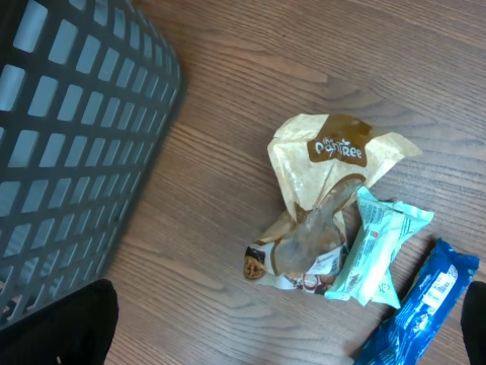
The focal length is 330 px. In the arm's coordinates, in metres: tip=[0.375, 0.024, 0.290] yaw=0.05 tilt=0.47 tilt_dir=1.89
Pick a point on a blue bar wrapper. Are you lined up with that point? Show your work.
Blue bar wrapper: at (398, 344)
Where the gripper would land: (316, 218)
Gap right in the picture ≈ 0.085 m
Gap up in the picture ≈ -0.132 m
Picture right, in the arm's axes = (cos(yaw), sin(yaw)) = (cos(0.05), sin(0.05)) = (0.999, 0.050)
Picture up, in the arm's axes = (-sin(yaw), cos(yaw)) = (-0.050, 0.999)
Move = gap right · picture right + gap up · picture up = 0.085 · (0.999, 0.050) + (-0.132) · (-0.050, 0.999) = (0.092, -0.128) m
Goal = tip + move = (0.375, 0.024) + (0.092, -0.128) = (0.467, -0.104) m
Distance to move = √(0.092² + (-0.128)²) = 0.158 m
Lined up (within 0.02 m)? 0.158 ≥ 0.02, so no
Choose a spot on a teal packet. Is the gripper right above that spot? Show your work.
Teal packet: at (393, 219)
Where the gripper would land: (316, 218)
Gap right in the picture ≈ 0.077 m
Gap up in the picture ≈ -0.003 m
Picture right, in the arm's axes = (cos(yaw), sin(yaw)) = (cos(0.05), sin(0.05)) = (0.999, 0.050)
Picture up, in the arm's axes = (-sin(yaw), cos(yaw)) = (-0.050, 0.999)
Move = gap right · picture right + gap up · picture up = 0.077 · (0.999, 0.050) + (-0.003) · (-0.050, 0.999) = (0.077, 0.001) m
Goal = tip + move = (0.375, 0.024) + (0.077, 0.001) = (0.452, 0.025) m
Distance to move = √(0.077² + 0.001²) = 0.077 m
Lined up (within 0.02 m)? 0.077 ≥ 0.02, so no
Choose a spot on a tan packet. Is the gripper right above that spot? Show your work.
Tan packet: at (332, 155)
Where the gripper would land: (316, 218)
Gap right in the picture ≈ 0.015 m
Gap up in the picture ≈ 0.060 m
Picture right, in the arm's axes = (cos(yaw), sin(yaw)) = (cos(0.05), sin(0.05)) = (0.999, 0.050)
Picture up, in the arm's axes = (-sin(yaw), cos(yaw)) = (-0.050, 0.999)
Move = gap right · picture right + gap up · picture up = 0.015 · (0.999, 0.050) + 0.060 · (-0.050, 0.999) = (0.012, 0.061) m
Goal = tip + move = (0.375, 0.024) + (0.012, 0.061) = (0.387, 0.085) m
Distance to move = √(0.012² + 0.061²) = 0.062 m
Lined up (within 0.02 m)? 0.062 ≥ 0.02, so no
